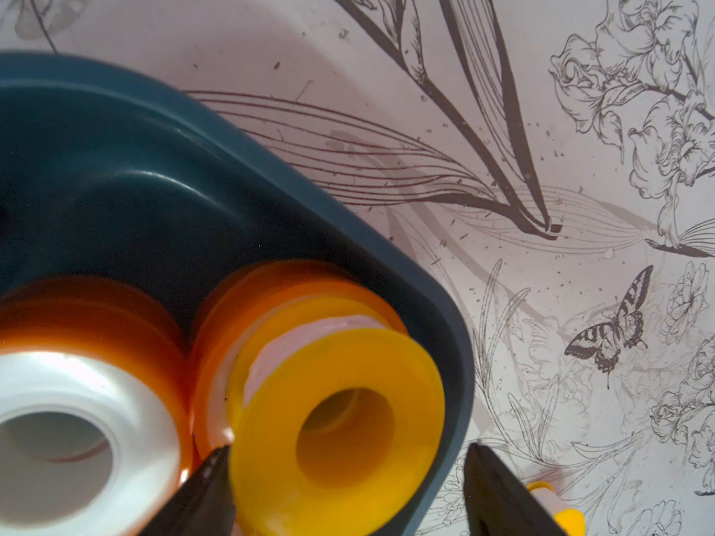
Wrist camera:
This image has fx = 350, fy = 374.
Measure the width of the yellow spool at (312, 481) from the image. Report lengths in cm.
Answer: Looks like 5.8 cm.
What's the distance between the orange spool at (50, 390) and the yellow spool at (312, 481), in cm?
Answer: I'd say 6.7 cm.
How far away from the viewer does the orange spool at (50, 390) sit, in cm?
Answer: I'd say 8.5 cm.
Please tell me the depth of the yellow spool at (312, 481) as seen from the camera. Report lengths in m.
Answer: Looks like 0.090 m.
